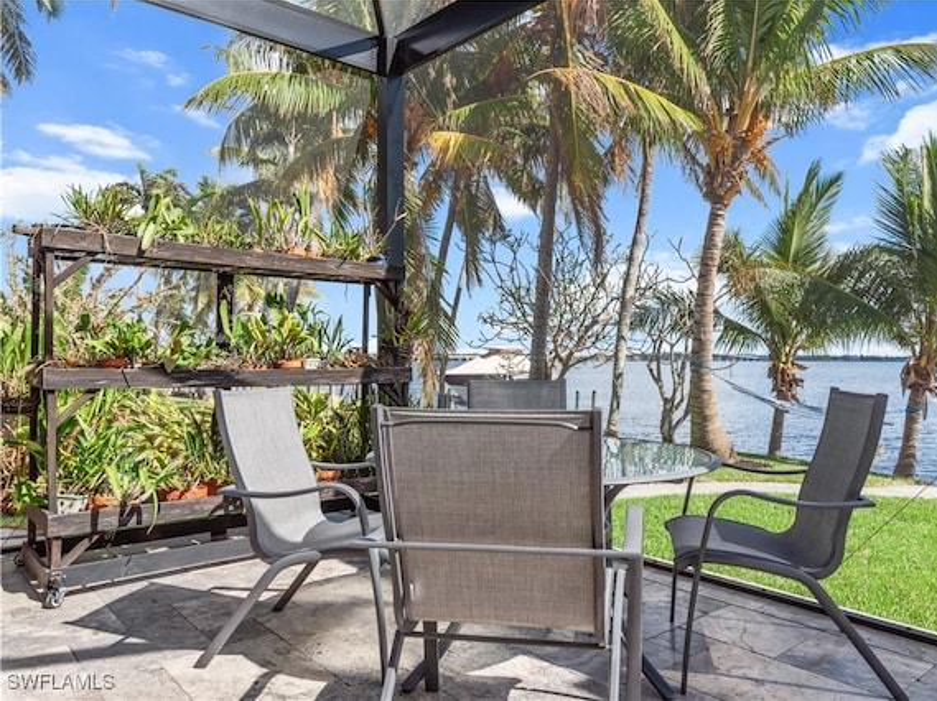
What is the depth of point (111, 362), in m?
3.150
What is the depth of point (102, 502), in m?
3.117
